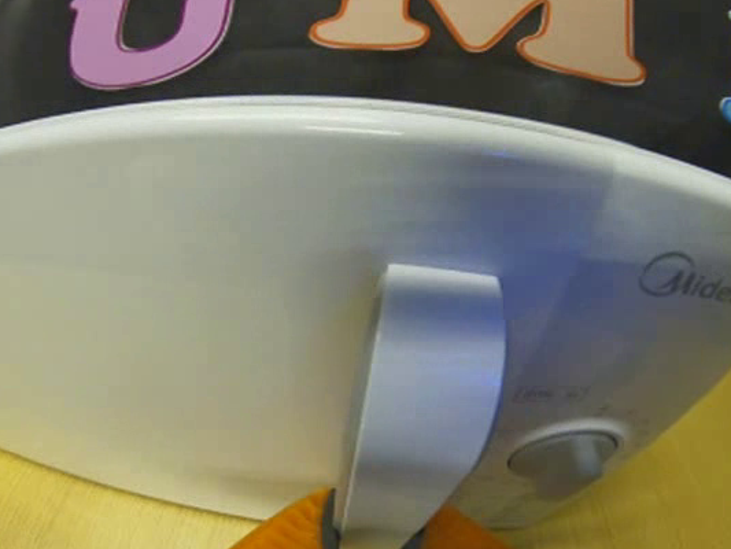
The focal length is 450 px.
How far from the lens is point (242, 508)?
0.567 ft

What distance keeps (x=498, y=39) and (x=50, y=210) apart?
18.21 inches

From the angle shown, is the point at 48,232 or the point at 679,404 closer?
the point at 48,232

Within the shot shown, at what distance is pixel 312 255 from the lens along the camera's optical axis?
8.8cm

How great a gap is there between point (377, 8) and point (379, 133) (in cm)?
41.0

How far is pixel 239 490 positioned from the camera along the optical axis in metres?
0.159

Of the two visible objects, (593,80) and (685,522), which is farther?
(593,80)

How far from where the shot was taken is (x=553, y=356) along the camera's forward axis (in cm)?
10.1

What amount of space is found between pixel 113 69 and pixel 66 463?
0.522m

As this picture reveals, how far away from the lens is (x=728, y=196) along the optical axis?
0.071 m

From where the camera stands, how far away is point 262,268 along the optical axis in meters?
0.090

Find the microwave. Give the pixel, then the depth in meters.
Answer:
[180, 290], 0.095 meters

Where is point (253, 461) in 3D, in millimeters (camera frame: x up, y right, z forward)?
(-75, -41, 139)

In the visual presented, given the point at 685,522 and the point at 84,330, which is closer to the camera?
the point at 84,330

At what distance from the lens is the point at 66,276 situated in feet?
0.312

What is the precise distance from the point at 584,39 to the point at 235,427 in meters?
0.538

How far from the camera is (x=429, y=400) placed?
73 millimetres

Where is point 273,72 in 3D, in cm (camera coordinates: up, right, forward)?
(25.2, -9.8, 42.2)
